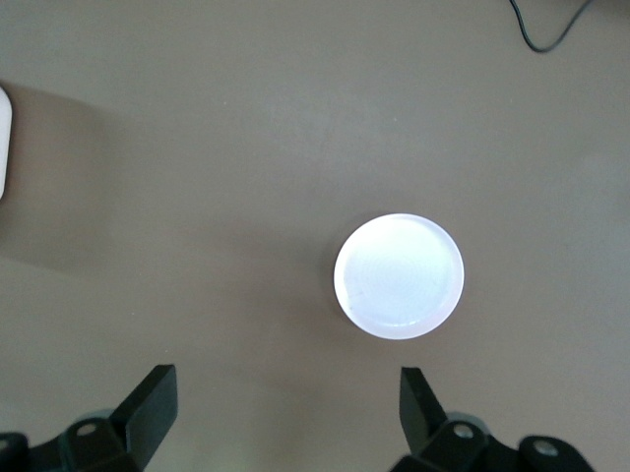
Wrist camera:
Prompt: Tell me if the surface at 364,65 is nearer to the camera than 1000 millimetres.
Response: yes

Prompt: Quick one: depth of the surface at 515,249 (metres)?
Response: 0.549 metres, roughly.

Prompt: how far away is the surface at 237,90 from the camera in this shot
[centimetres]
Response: Close to 53.2 centimetres.

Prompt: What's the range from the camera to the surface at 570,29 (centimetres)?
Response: Around 50.0 centimetres.

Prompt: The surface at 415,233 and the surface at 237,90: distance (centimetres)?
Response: Just about 32.3 centimetres.

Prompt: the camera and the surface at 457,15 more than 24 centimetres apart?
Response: yes

